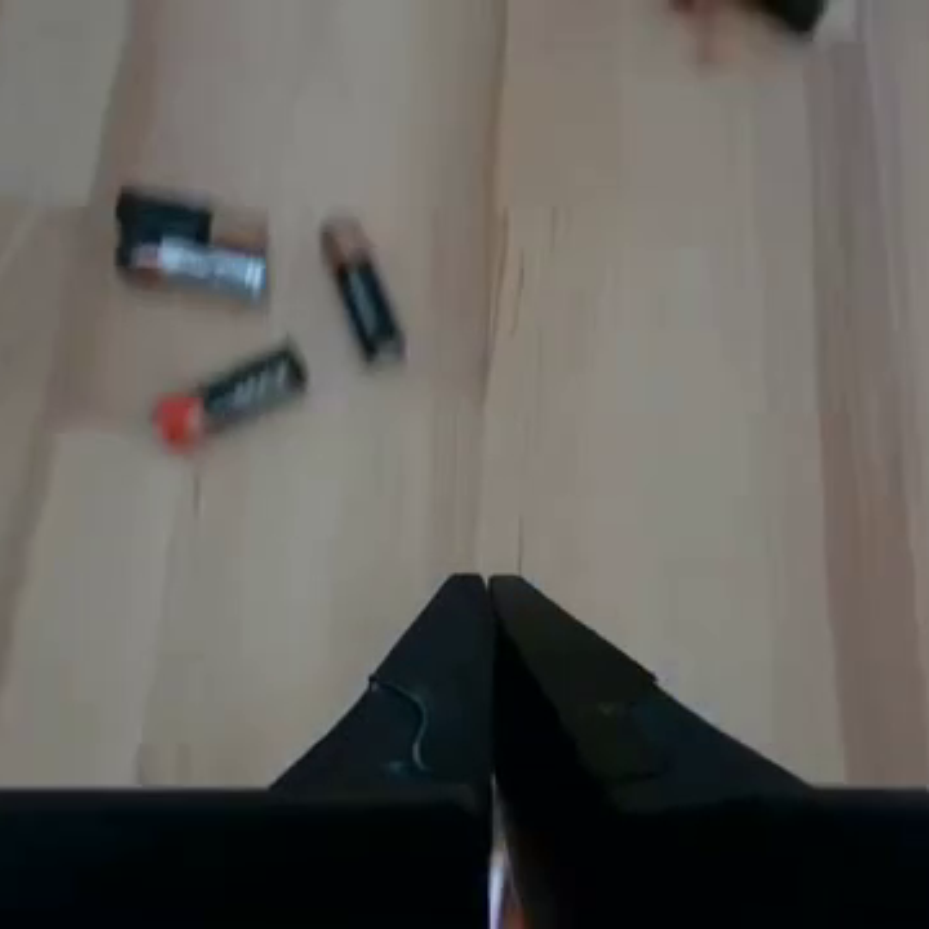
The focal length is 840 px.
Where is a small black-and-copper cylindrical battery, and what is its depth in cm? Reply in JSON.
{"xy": [347, 246], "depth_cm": 26.9}
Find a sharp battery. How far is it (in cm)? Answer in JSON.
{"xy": [192, 246], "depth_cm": 26.8}
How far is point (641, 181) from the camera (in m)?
0.295
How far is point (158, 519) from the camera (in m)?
0.254
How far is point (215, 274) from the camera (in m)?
0.265
